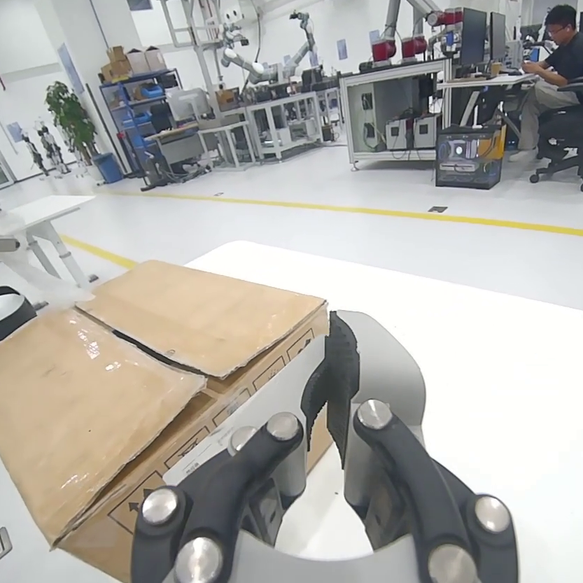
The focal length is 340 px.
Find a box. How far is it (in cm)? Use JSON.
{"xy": [101, 392], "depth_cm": 24.4}
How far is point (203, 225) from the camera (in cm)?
301.7
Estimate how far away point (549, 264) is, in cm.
164.8
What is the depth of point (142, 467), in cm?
19.5
